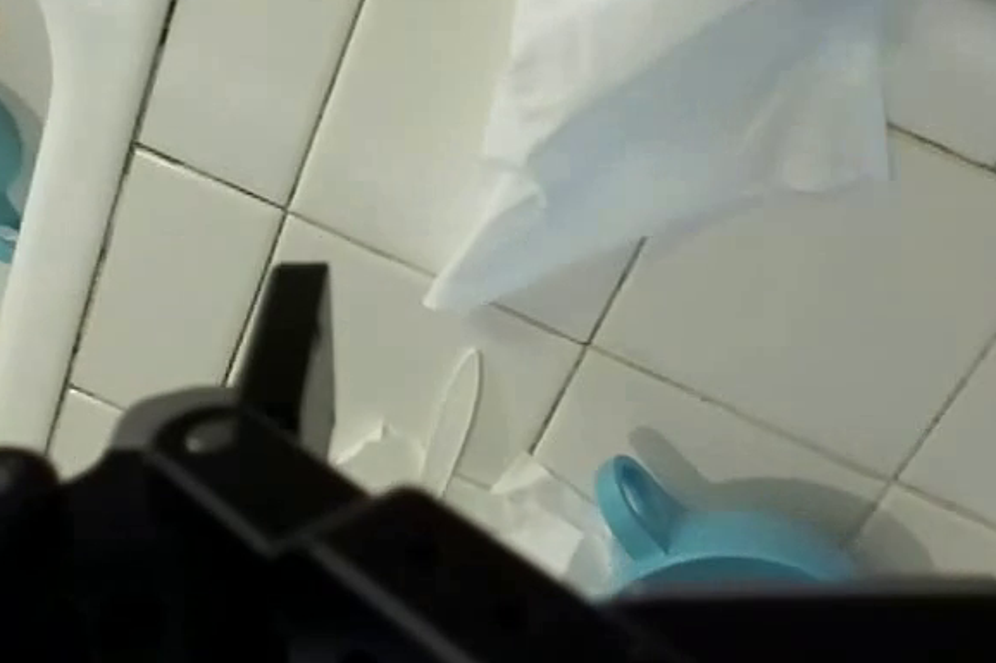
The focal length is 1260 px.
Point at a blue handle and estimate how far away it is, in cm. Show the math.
Pixel: (643, 515)
Edges: (596, 474), (668, 543)
Apparent size = sqrt((668 - 596)^2 + (543 - 474)^2) = 100 px
Real size ≈ 3.1 cm
Depth = focal length * real size / apparent size = 1260 * 3.1 / 100 = 39.1 cm
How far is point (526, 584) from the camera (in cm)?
8.8
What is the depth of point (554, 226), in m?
0.369
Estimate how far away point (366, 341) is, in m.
0.444
